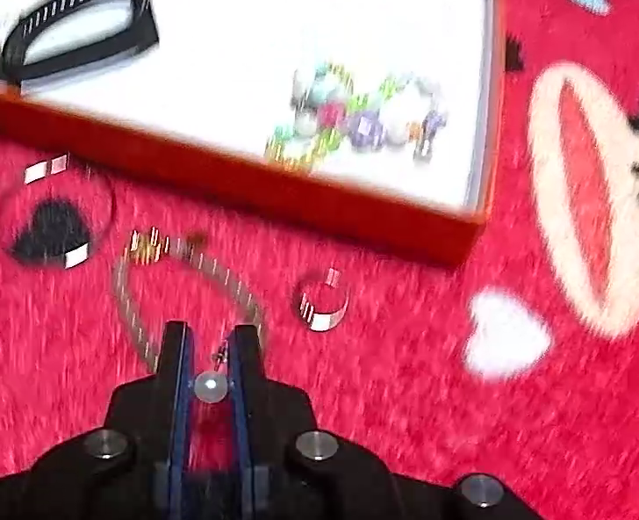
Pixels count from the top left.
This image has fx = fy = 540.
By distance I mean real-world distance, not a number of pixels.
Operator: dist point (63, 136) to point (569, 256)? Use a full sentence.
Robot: distance from point (63, 136) to point (569, 256) is roughly 20.1 centimeters
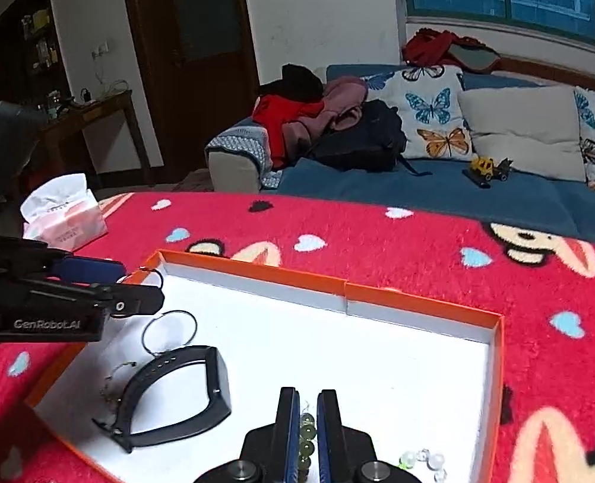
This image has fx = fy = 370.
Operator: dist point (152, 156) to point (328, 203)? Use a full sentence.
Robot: distance from point (152, 156) to point (328, 203) is roughly 245.5 centimeters
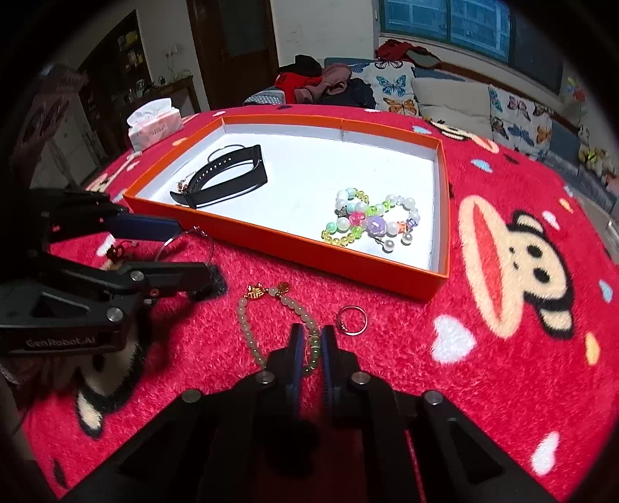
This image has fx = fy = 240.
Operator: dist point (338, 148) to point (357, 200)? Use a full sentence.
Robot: distance from point (338, 148) to point (357, 200) is roughly 9.6 centimeters
